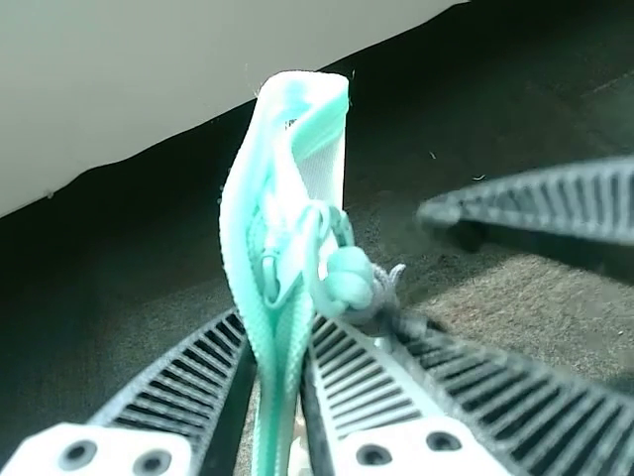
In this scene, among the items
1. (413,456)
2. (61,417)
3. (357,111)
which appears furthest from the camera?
(357,111)

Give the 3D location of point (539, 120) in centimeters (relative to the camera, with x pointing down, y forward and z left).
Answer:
(-8.1, 32.8, -16.9)

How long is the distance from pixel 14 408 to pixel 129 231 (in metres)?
0.14

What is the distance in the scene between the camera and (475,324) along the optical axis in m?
0.28

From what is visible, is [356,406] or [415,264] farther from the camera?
[415,264]

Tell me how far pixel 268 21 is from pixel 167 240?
21.2 centimetres

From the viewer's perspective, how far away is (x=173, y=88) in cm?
39.2

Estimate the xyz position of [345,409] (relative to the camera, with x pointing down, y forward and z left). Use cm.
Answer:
(3.4, 8.6, -0.7)

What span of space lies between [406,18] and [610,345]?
301 millimetres

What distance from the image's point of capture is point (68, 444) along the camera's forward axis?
0.07 meters

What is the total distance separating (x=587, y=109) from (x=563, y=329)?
6.52 inches

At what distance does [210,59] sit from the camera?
1.290 ft

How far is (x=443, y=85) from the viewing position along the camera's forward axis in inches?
13.98

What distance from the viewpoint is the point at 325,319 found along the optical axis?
0.11 m

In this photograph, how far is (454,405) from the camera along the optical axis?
0.08 metres

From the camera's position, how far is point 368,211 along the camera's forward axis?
0.32 meters

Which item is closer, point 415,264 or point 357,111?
point 415,264

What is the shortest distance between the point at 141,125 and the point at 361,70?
19.6cm

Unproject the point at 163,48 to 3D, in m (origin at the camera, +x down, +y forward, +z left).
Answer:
(-0.152, 0.372, 0.117)

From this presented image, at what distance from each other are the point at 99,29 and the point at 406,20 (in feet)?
0.83

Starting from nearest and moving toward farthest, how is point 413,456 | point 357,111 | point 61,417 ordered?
point 413,456 → point 61,417 → point 357,111

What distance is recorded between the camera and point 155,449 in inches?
2.85
